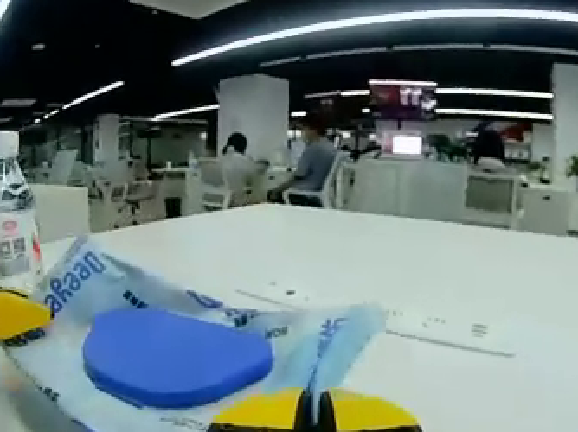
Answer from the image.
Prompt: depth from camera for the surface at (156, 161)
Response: approx. 500.3 centimeters

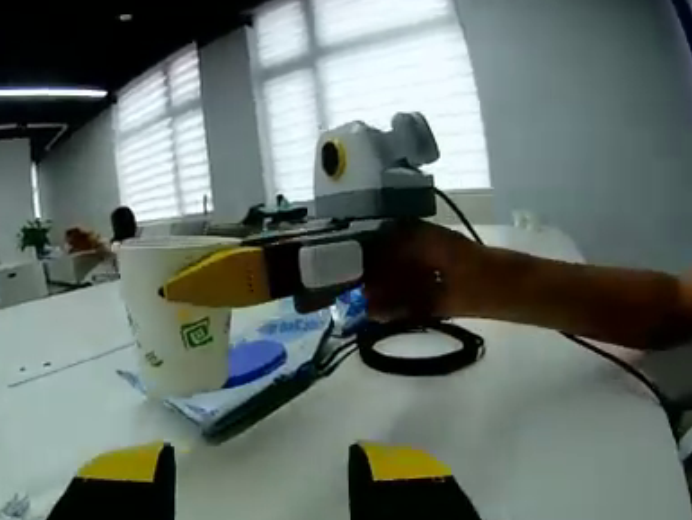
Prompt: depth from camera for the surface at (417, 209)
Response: approx. 24.8 centimeters

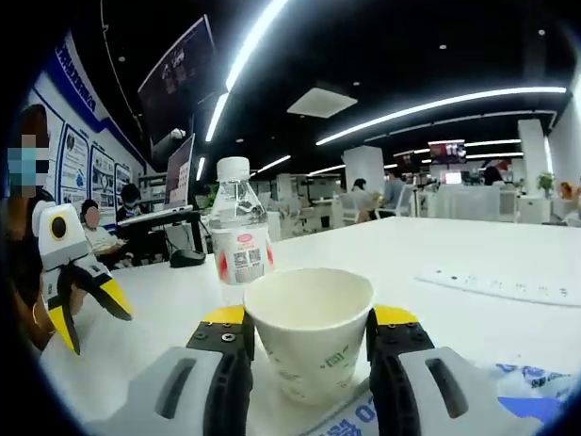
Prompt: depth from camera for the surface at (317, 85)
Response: approx. 249.5 centimeters

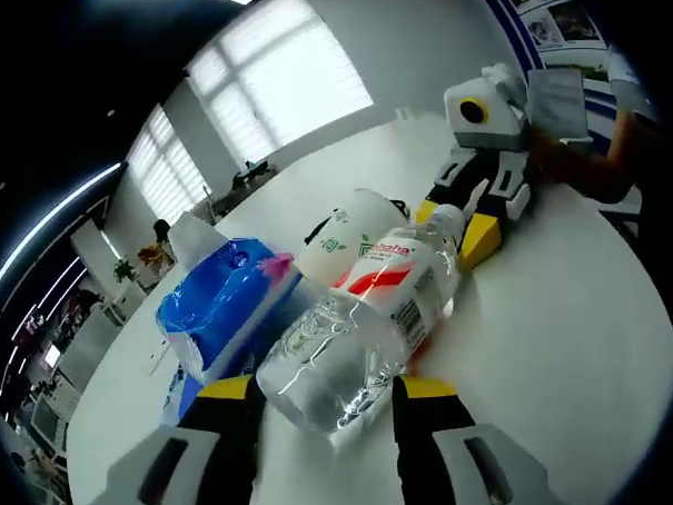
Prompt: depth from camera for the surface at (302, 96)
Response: approx. 205.2 centimeters

